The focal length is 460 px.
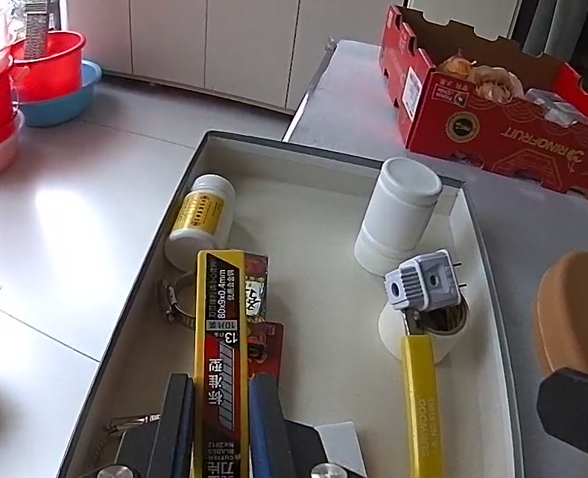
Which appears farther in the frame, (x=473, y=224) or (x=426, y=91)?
(x=426, y=91)

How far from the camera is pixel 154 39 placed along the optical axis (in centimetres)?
138.4

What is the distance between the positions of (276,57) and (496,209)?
1.09 meters

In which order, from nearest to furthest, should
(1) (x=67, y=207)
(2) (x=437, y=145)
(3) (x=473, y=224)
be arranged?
(3) (x=473, y=224) → (2) (x=437, y=145) → (1) (x=67, y=207)

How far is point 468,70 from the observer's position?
0.54 metres

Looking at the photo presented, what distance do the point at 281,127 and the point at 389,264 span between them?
123.8cm

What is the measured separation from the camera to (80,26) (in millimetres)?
1416

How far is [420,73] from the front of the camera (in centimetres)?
40.1

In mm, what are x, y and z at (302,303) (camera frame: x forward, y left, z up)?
(271, -6, -38)

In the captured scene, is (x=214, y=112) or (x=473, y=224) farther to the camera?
(x=214, y=112)

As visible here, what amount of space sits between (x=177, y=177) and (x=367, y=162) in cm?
95.6

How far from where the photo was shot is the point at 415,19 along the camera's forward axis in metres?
0.56

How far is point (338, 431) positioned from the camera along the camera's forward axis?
0.20m

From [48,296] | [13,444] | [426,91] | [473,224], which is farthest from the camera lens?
[48,296]

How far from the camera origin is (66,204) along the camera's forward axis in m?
1.07

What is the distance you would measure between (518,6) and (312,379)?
1071mm

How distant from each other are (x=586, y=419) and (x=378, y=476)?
13.4cm

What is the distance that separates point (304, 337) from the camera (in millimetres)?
253

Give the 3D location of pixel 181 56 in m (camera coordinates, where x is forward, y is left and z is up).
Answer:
(1.404, 0.353, 0.612)

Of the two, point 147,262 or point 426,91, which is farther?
point 426,91

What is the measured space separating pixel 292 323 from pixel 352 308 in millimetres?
41

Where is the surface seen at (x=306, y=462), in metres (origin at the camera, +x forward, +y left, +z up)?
(0.082, -0.004, -0.043)

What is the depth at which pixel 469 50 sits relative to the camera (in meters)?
0.58
